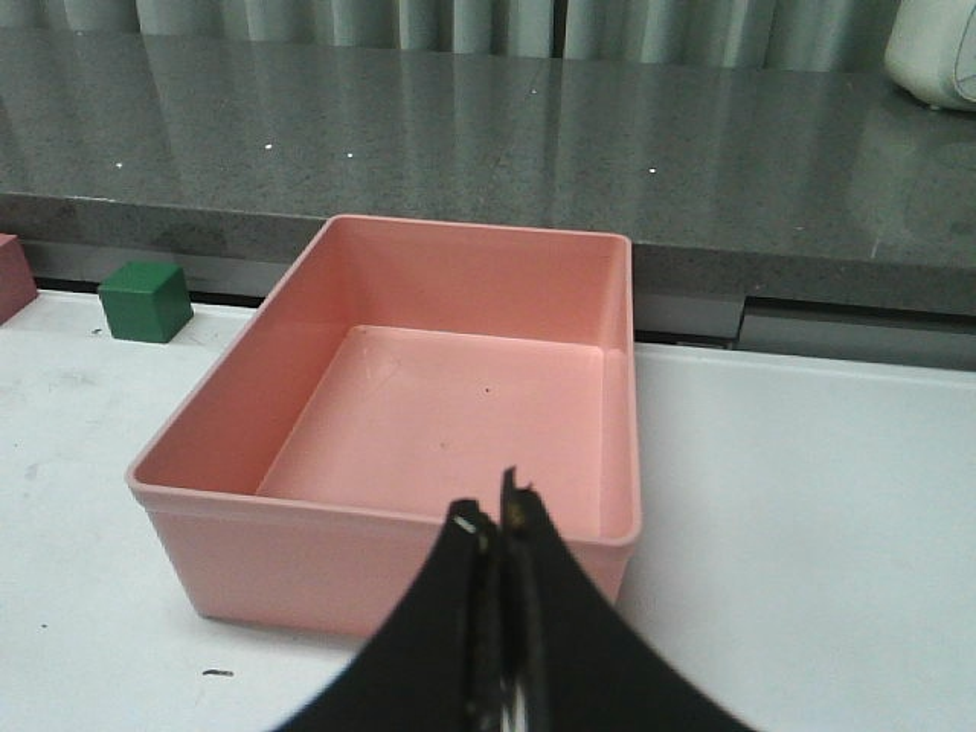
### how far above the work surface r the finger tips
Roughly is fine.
Around 26 centimetres

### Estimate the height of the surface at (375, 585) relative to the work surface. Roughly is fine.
Around 5 centimetres

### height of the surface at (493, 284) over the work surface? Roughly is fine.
Around 5 centimetres

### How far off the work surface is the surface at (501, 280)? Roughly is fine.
Around 6 centimetres

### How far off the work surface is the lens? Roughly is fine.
Around 35 centimetres

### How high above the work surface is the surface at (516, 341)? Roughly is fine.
Around 0 centimetres

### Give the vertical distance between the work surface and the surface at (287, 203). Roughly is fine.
Around 9 centimetres

